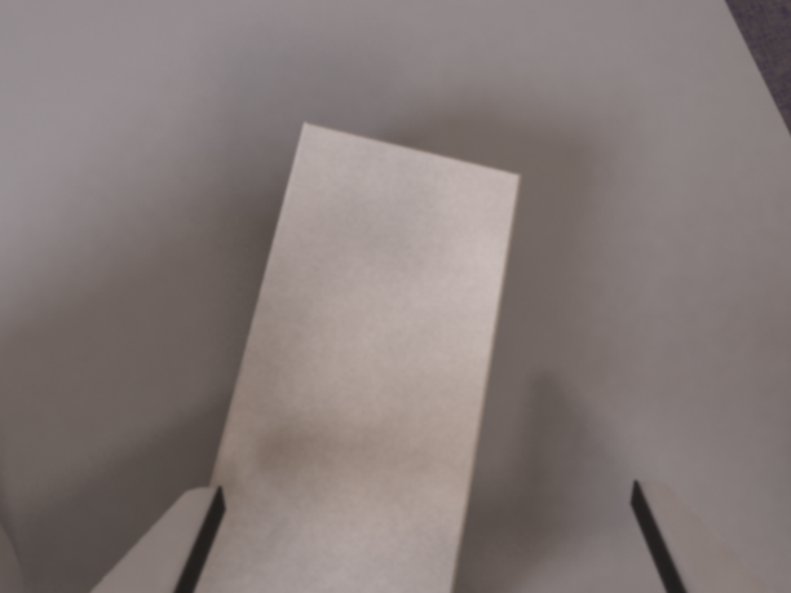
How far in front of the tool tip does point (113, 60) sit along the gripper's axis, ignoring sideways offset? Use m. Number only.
0.100

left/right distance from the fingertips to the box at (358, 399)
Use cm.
left 1.3

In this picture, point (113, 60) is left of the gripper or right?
left

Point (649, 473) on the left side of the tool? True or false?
false

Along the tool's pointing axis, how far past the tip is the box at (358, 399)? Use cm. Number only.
2.2

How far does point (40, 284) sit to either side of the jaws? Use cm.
left 9.3

